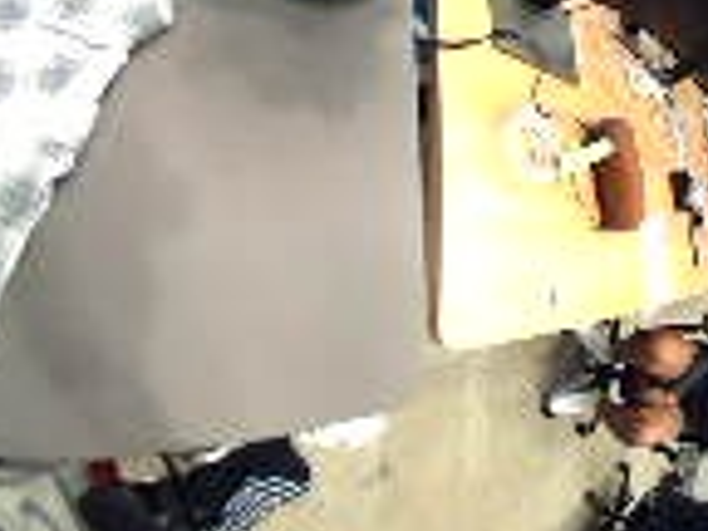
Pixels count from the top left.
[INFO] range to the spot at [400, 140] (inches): 14.1
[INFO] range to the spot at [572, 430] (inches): 83.6
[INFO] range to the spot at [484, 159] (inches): 19.3
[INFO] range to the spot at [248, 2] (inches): 11.6
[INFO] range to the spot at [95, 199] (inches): 10.0
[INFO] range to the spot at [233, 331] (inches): 11.7
